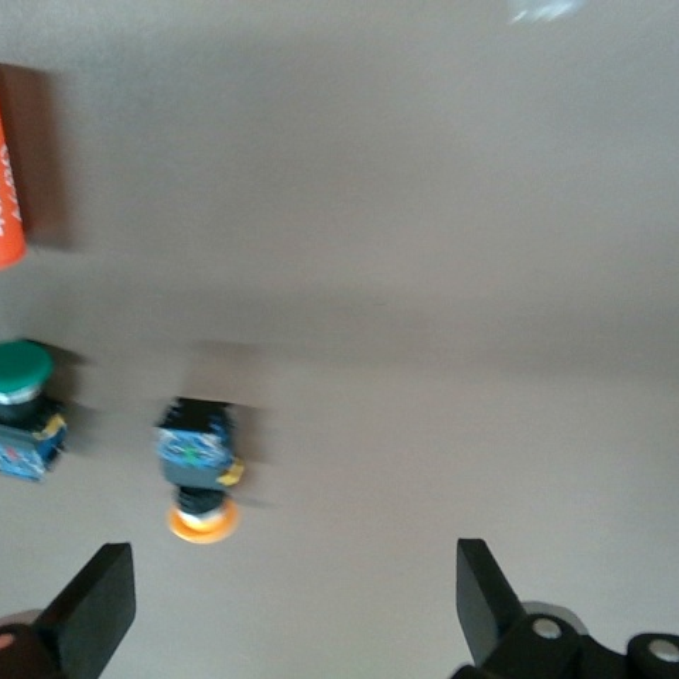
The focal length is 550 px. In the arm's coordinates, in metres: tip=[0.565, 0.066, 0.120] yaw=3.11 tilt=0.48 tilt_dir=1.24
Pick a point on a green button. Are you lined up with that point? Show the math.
Green button: at (12, 371)
Going straight down, the gripper lands at: (348, 340)
Offset right in the image ≈ -0.173 m
Offset up in the image ≈ -0.016 m
Image right, in the arm's axes = (cos(yaw), sin(yaw)) = (cos(3.11), sin(3.11)) = (-1.000, 0.032)
Image up, in the arm's axes = (-sin(yaw), cos(yaw)) = (-0.032, -1.000)
Move = offset right · image right + offset up · image up = -0.173 · (-1.000, 0.032) + (-0.016) · (-0.032, -1.000) = (0.174, 0.010) m
New position = tip + move = (0.565, 0.066) + (0.174, 0.010) = (0.739, 0.076) m
Distance to move = √(0.174² + 0.010²) = 0.174 m
Lined up (within 0.02 m)? 0.174 ≥ 0.02, so no
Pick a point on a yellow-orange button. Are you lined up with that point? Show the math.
Yellow-orange button: at (198, 468)
Going straight down, the gripper lands at: (348, 340)
Offset right in the image ≈ -0.077 m
Offset up in the image ≈ -0.067 m
Image right, in the arm's axes = (cos(yaw), sin(yaw)) = (cos(3.11), sin(3.11)) = (-1.000, 0.032)
Image up, in the arm's axes = (-sin(yaw), cos(yaw)) = (-0.032, -1.000)
Move = offset right · image right + offset up · image up = -0.077 · (-1.000, 0.032) + (-0.067) · (-0.032, -1.000) = (0.079, 0.065) m
New position = tip + move = (0.565, 0.066) + (0.079, 0.065) = (0.644, 0.131) m
Distance to move = √(0.079² + 0.065²) = 0.102 m
Lined up (within 0.02 m)? 0.102 ≥ 0.02, so no
